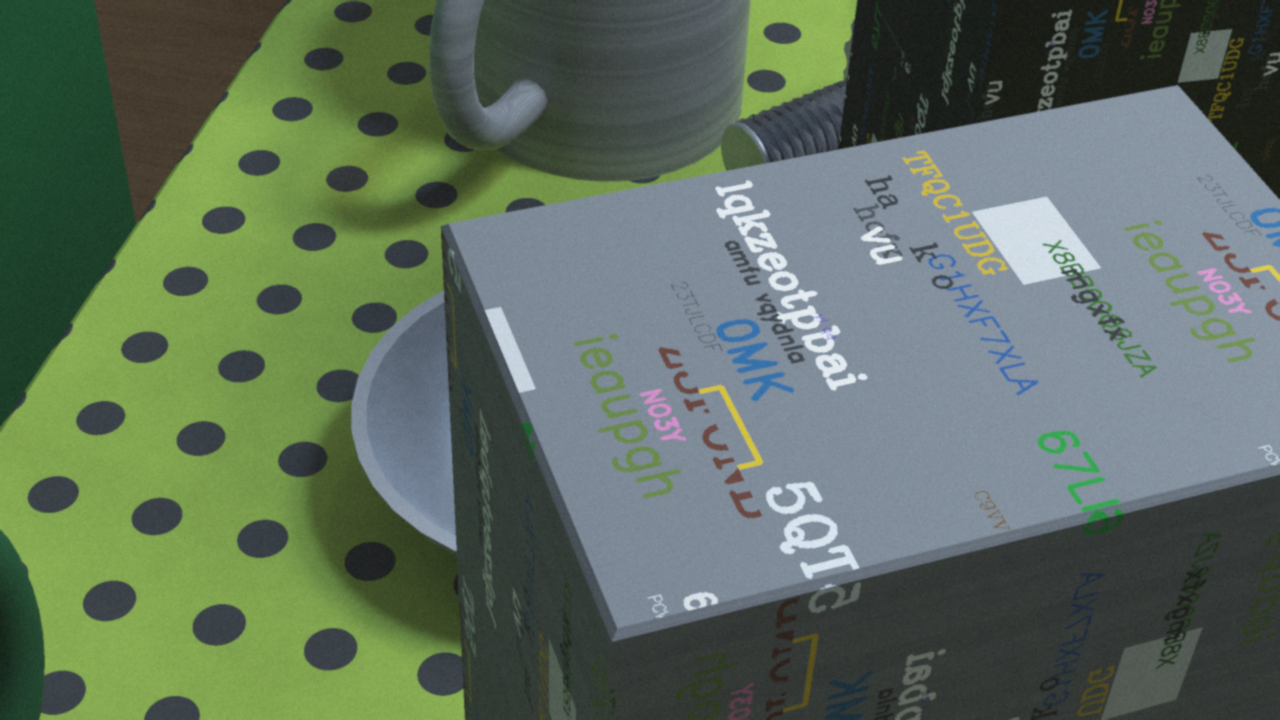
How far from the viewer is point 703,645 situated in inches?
7.62

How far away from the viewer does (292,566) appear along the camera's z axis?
39.9 centimetres

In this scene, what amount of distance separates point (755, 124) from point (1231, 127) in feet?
0.443

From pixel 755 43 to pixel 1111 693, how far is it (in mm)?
334

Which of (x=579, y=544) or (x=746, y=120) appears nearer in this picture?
(x=579, y=544)

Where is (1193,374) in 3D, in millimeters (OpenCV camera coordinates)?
(61, 2, 216)

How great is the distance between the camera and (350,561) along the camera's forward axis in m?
0.400

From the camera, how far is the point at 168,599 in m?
0.392

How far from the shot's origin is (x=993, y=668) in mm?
214

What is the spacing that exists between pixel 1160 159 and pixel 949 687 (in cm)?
7.4

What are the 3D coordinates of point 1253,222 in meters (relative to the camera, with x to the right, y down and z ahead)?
(0.073, -0.016, 0.235)

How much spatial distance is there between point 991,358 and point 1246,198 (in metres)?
0.045

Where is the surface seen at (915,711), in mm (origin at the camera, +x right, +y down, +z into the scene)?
(30, 38, 215)

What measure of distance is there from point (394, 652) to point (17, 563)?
95 millimetres

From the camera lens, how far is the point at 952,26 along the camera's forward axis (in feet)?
1.107

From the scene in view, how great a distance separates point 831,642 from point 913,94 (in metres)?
0.182

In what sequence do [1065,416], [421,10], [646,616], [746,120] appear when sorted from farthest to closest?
[421,10] → [746,120] → [1065,416] → [646,616]

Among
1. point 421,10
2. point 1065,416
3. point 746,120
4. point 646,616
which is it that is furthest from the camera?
point 421,10

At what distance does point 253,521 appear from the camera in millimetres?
407

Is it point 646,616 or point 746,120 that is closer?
point 646,616

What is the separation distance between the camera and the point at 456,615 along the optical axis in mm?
391

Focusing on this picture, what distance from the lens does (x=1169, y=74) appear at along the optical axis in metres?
0.334
